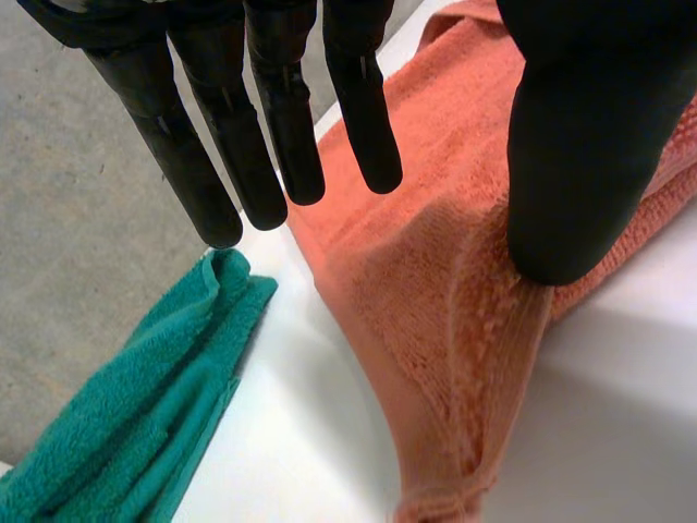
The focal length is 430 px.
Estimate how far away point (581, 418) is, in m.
0.102
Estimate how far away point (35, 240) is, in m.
0.468
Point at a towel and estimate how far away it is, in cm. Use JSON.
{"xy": [120, 454], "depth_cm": 20.0}
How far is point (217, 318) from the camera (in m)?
0.242
